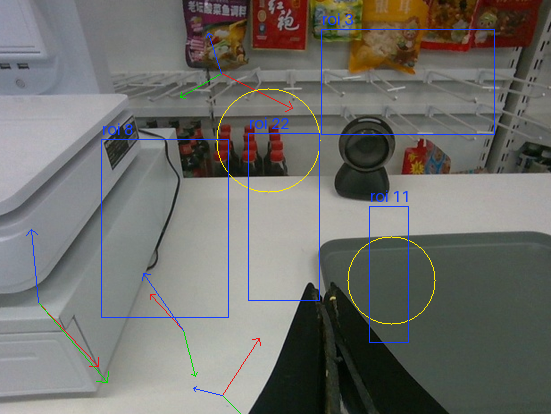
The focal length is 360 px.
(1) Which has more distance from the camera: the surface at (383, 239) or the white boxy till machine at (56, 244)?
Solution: The surface at (383, 239).
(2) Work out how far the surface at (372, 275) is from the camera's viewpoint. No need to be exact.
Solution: 45 cm from the camera.
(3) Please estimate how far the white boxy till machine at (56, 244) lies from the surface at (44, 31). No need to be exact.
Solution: About 33 cm.
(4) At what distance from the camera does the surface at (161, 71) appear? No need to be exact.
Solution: Roughly 100 cm.
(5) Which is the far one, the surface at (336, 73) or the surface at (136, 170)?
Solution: Probably the surface at (336, 73).
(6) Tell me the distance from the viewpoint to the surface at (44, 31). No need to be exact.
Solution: Looks like 47 cm.
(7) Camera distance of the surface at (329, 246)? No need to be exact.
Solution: 49 cm or so.
